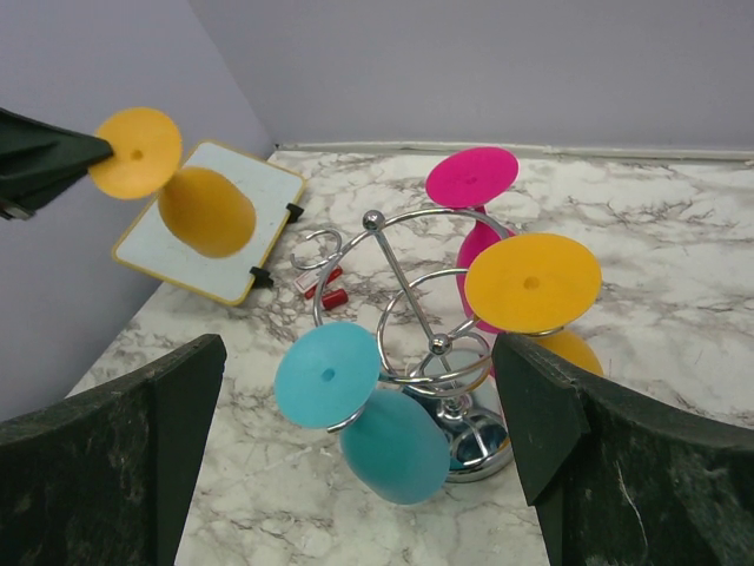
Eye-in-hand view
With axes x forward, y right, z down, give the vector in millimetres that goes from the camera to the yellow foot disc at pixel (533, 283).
(266, 88, -1)

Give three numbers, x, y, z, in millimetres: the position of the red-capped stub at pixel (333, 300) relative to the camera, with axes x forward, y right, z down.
(655, -64, 21)

